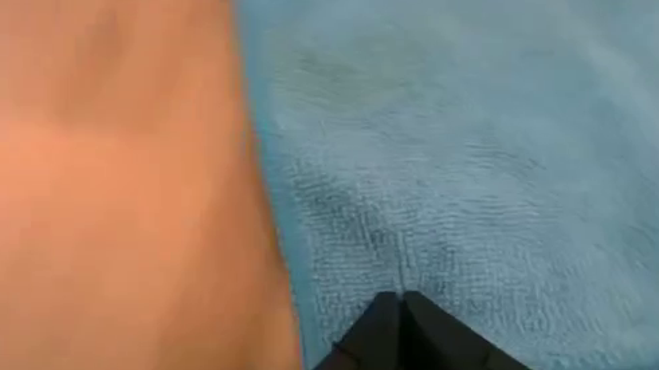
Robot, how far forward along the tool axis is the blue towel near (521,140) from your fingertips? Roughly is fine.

About 0.03 meters along the axis.

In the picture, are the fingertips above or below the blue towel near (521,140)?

In the picture, the fingertips are below the blue towel near (521,140).

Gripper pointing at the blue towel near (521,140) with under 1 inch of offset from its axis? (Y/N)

N

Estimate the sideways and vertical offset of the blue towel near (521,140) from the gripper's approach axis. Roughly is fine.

Shift 0.04 meters to the right and 0.04 meters up.

